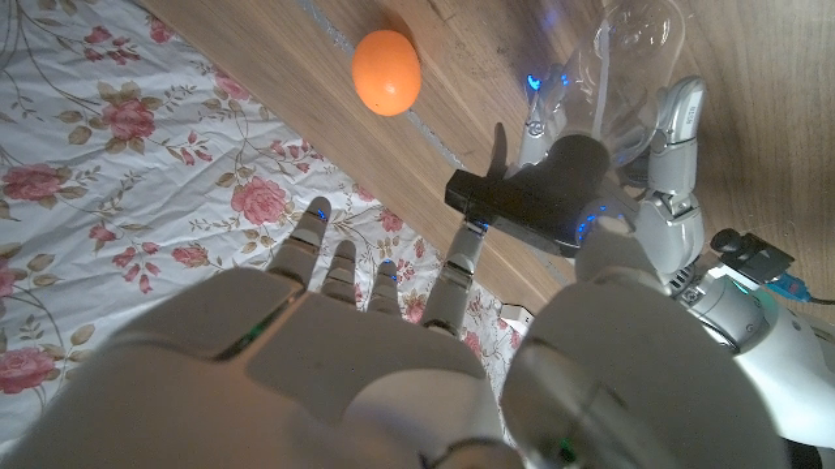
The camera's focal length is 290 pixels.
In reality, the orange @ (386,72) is 67 mm wide.
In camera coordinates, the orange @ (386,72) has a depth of 284 mm.
